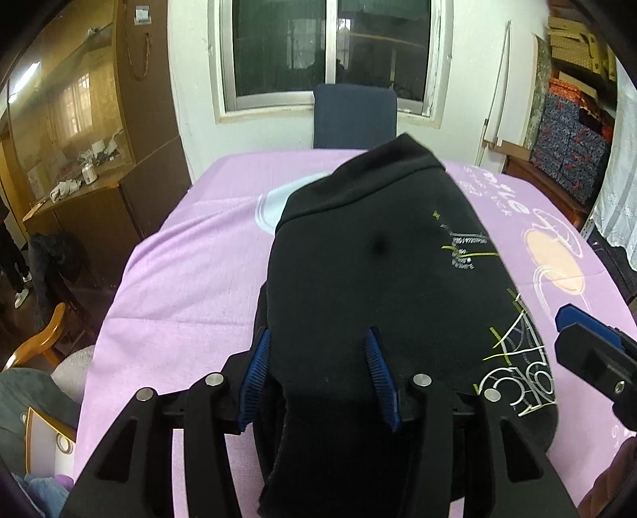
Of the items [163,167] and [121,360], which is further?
[163,167]

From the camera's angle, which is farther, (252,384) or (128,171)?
(128,171)

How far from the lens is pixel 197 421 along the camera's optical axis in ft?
0.180

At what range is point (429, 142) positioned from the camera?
1084 mm

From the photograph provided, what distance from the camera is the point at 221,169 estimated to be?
1.518 feet

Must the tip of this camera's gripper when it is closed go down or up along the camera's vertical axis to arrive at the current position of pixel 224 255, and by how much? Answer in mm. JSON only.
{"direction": "up", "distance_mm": 54}

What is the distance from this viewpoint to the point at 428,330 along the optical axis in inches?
4.70

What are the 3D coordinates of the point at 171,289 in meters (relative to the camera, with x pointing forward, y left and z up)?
(0.240, 0.165, -0.020)

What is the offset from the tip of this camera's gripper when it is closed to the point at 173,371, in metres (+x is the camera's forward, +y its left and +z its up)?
(0.046, 0.128, -0.054)

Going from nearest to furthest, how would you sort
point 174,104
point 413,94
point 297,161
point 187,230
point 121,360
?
point 121,360 < point 187,230 < point 297,161 < point 174,104 < point 413,94

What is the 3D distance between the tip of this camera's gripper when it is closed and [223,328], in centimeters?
11.9

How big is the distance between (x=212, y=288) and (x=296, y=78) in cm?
123.2

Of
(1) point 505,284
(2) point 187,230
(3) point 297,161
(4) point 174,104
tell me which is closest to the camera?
(1) point 505,284

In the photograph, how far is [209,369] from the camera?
0.182 metres

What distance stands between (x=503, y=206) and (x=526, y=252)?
146 mm

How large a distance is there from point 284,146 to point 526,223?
1113mm

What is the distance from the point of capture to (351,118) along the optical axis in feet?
3.165

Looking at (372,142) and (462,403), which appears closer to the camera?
(462,403)

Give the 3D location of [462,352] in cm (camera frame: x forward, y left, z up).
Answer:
(10.9, -7.6, -4.3)

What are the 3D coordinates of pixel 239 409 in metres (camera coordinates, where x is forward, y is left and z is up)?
(0.067, 0.025, -0.044)

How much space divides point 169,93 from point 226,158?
788 mm

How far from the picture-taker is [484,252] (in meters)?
0.146

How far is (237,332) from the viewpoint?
0.208 m

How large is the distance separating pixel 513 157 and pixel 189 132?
1.805m

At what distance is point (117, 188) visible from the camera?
0.646m

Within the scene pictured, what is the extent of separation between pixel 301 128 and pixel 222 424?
1263 mm

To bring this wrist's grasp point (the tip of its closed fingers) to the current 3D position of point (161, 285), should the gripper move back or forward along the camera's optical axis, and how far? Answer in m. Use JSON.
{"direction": "forward", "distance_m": 0.113}
